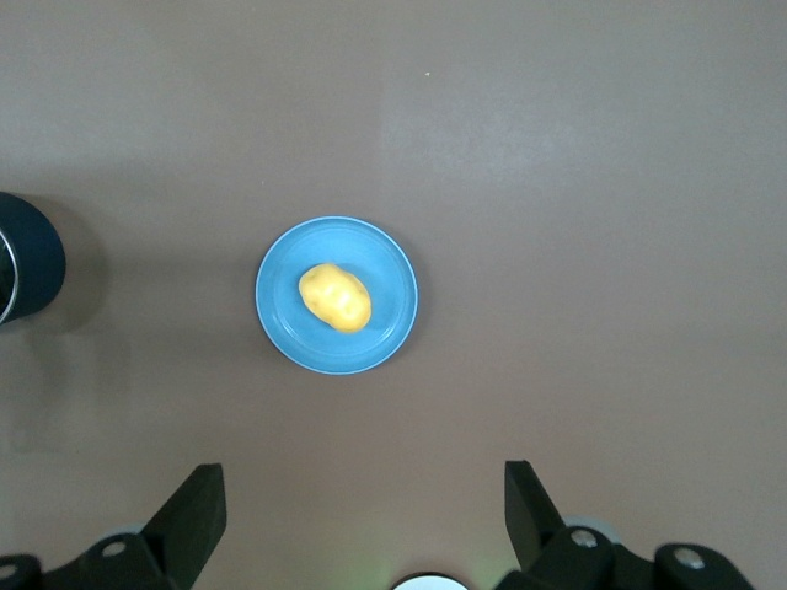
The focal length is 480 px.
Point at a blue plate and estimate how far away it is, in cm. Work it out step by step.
Location: (348, 242)
Edges: (256, 295), (417, 295)
Span in pixels = 417 - 256 = 161 px
True span ≈ 19.6 cm
Distance = focal length × true span / span in pixels = 480 × 19.6 / 161 = 58.4 cm
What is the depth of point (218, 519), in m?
0.143
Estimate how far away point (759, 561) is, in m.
0.671
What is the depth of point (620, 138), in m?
0.552
